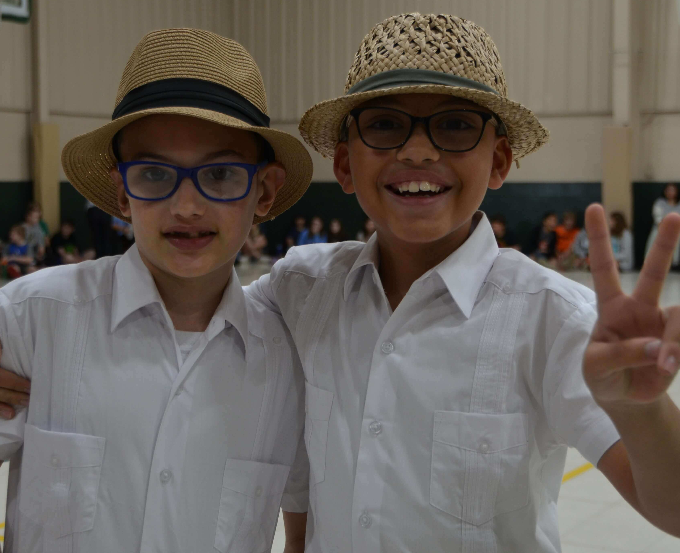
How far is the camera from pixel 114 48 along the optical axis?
54.9ft

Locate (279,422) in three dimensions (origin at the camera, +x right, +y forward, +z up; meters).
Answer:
(-0.14, 1.93, -0.34)

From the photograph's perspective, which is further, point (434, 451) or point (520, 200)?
point (520, 200)

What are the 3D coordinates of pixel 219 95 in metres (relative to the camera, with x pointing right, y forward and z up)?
(-0.27, 1.87, 0.41)

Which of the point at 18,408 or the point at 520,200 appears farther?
the point at 520,200

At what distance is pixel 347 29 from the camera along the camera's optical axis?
17797 millimetres

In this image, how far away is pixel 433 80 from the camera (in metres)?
1.72

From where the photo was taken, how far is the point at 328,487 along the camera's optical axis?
1699 mm

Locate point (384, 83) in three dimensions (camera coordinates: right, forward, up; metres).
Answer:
(0.10, 1.75, 0.41)

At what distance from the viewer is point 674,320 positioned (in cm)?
119

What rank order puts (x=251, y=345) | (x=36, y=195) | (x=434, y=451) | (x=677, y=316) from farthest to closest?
(x=36, y=195), (x=251, y=345), (x=434, y=451), (x=677, y=316)

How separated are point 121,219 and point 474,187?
2.98 ft

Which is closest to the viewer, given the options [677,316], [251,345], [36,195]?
[677,316]

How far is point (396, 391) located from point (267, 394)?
14.6 inches

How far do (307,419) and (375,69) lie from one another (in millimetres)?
784

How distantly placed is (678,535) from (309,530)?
2.53 feet

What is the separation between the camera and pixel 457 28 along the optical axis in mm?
1779

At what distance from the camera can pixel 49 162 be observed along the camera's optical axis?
15.3 m

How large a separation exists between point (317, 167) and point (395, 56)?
1672cm

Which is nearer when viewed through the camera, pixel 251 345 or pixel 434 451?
pixel 434 451

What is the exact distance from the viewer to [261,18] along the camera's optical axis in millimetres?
18672

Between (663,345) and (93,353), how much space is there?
3.92ft

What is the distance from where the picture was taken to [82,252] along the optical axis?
51.5 feet
